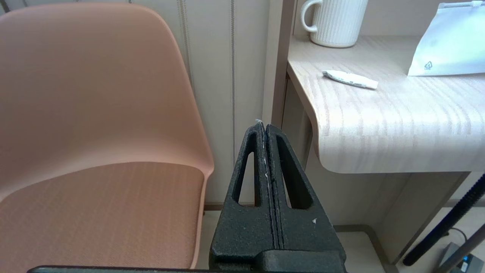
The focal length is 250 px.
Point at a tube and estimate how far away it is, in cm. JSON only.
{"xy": [349, 79], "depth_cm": 33.5}
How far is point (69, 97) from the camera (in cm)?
57.5
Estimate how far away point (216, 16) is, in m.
0.567
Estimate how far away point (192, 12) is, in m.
0.564
